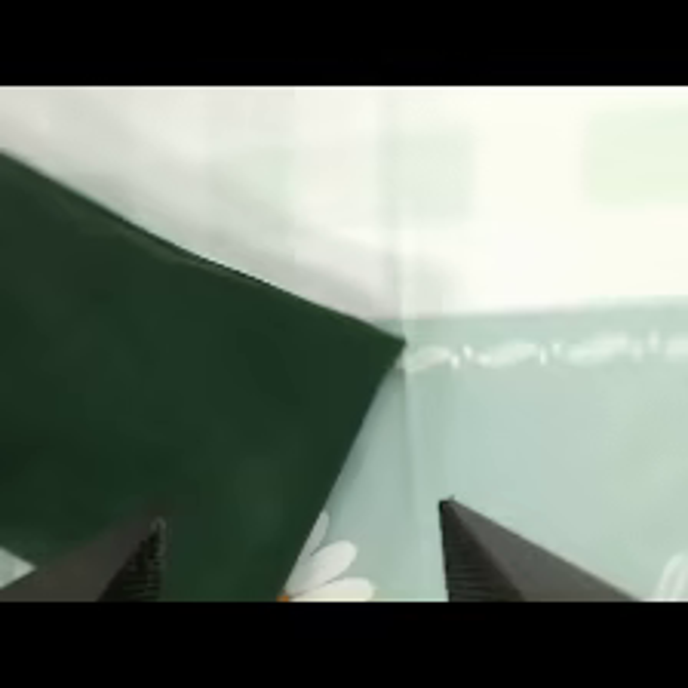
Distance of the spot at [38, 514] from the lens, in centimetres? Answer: 34.9 centimetres.
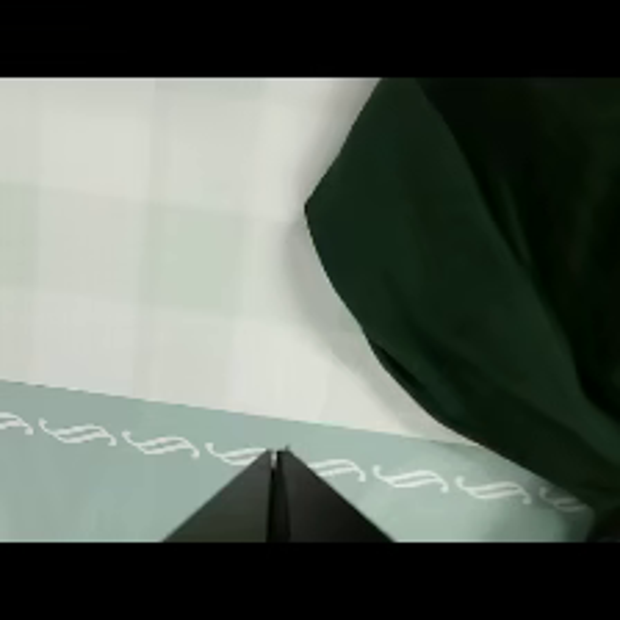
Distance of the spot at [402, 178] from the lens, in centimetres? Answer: 23.1 centimetres.
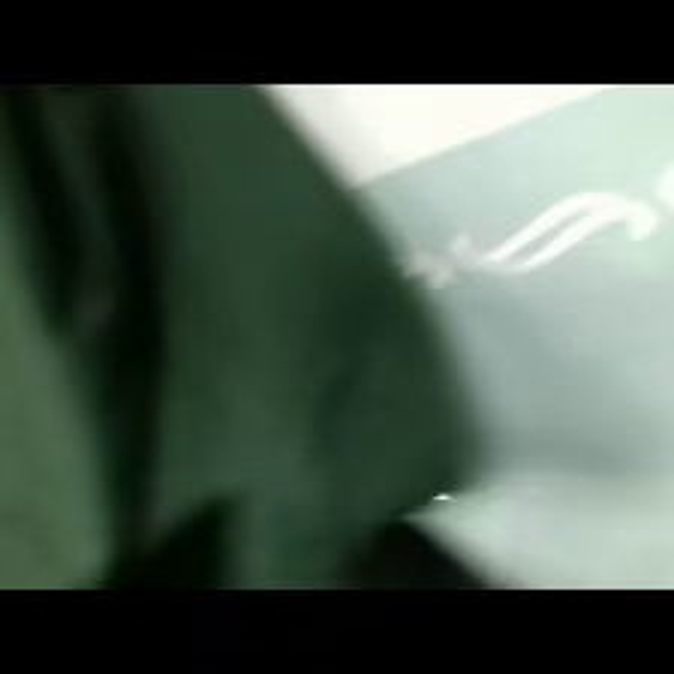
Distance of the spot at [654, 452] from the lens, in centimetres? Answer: 13.9 centimetres.
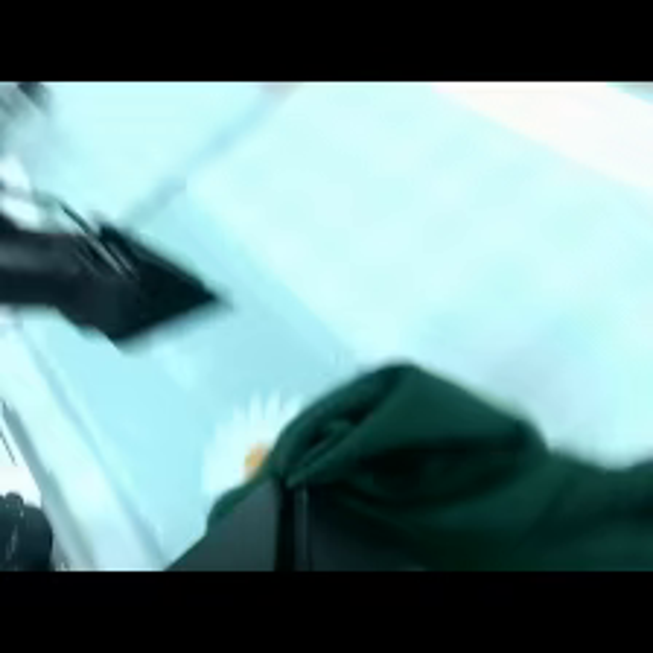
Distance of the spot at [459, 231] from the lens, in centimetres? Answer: 56.5 centimetres.
